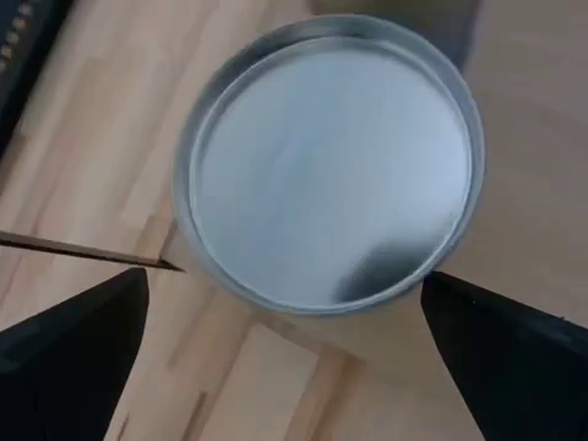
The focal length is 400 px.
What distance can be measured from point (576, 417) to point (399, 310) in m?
0.105

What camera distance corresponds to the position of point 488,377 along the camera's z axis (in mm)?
86

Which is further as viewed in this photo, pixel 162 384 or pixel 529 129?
pixel 162 384

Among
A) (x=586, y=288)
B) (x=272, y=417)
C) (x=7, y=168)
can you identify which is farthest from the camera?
(x=7, y=168)

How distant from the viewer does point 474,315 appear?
3.54 inches

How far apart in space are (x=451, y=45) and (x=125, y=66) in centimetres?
22.3

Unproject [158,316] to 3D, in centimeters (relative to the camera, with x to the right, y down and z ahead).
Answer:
(-8.5, 6.0, 24.0)

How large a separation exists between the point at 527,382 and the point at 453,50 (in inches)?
6.30

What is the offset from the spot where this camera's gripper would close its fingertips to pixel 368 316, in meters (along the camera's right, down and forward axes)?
(0.031, 0.021, 0.065)

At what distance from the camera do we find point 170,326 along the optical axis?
0.236 meters

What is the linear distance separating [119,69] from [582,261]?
0.990 ft

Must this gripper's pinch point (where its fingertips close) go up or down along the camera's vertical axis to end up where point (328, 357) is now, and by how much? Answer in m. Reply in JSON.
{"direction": "down", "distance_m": 0.053}

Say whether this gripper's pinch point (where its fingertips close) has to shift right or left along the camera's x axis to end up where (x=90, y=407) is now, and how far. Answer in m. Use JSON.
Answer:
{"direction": "left", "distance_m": 0.040}

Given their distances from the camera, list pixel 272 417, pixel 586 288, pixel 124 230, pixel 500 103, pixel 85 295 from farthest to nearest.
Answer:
pixel 124 230 → pixel 272 417 → pixel 500 103 → pixel 586 288 → pixel 85 295

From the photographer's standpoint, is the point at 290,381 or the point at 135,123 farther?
the point at 135,123

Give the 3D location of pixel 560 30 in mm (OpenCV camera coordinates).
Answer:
(114, -82, 181)

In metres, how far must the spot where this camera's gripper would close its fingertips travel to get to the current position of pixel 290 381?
0.125

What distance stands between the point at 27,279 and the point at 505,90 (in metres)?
0.311

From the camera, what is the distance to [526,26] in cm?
18.5

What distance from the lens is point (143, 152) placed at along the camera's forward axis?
0.267 meters

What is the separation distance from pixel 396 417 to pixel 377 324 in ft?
0.205

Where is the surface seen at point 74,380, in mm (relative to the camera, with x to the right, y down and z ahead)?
(-39, 29, 67)

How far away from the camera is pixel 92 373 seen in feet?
0.241

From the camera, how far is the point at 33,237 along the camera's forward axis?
0.273 m

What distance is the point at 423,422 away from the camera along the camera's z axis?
0.198 metres

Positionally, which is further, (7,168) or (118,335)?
(7,168)

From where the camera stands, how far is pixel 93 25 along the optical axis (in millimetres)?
304
